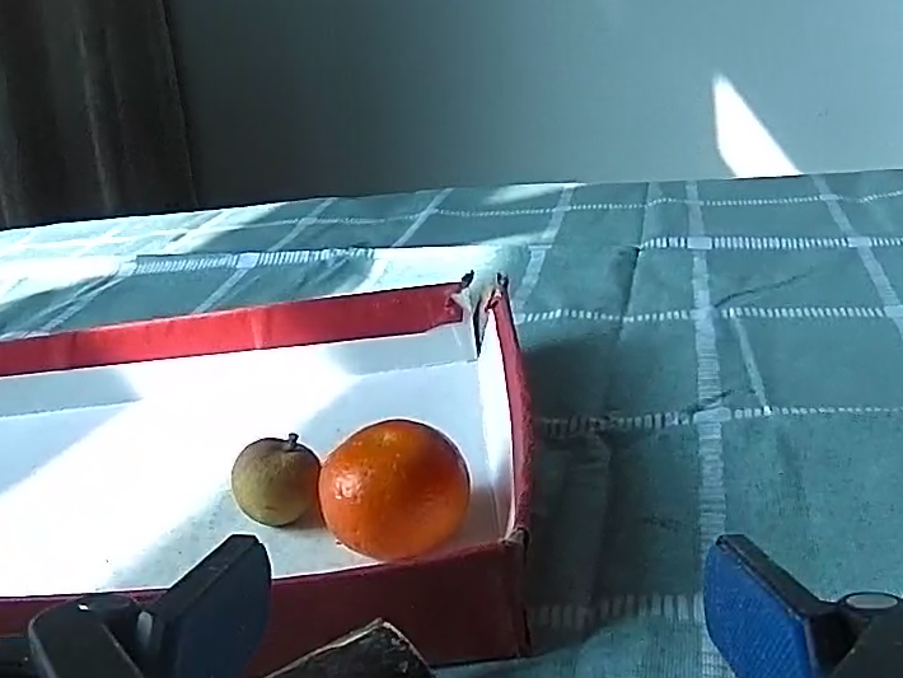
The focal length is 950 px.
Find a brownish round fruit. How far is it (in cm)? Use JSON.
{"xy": [276, 473], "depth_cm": 28.9}
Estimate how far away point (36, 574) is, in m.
0.277
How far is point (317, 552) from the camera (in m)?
0.281
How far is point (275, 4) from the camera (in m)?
1.326
